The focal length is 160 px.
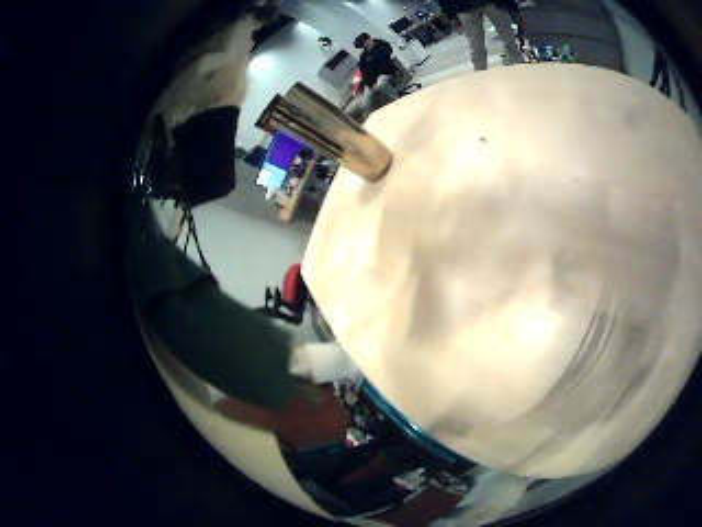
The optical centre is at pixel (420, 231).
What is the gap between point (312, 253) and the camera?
462 mm

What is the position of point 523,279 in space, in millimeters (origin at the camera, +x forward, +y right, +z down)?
(140, 97, 46)

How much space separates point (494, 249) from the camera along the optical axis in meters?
0.17

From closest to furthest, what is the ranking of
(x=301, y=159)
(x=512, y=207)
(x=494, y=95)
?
1. (x=512, y=207)
2. (x=494, y=95)
3. (x=301, y=159)

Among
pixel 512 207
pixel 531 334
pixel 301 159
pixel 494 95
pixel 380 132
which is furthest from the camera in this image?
pixel 301 159

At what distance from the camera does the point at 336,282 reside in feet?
1.08

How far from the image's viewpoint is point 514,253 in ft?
0.50

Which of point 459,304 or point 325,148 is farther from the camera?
point 325,148

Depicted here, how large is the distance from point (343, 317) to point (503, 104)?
0.50m

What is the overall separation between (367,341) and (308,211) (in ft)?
10.90

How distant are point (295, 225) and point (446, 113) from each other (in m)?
3.11

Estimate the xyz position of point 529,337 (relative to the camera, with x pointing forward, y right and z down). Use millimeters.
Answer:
(119, 99, 97)

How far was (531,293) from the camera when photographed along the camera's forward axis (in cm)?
13.1

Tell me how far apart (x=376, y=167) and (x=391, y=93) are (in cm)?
282.6

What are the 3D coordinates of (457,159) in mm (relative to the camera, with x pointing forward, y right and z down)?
(235, 53, -110)

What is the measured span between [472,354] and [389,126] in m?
0.54

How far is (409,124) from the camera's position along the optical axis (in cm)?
36.2

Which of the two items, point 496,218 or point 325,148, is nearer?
point 496,218

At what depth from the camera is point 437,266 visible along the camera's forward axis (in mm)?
200

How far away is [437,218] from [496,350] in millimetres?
171

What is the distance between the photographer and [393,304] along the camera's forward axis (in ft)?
0.73

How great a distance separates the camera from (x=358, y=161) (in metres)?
0.33

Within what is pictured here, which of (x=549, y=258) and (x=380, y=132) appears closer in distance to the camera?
(x=549, y=258)
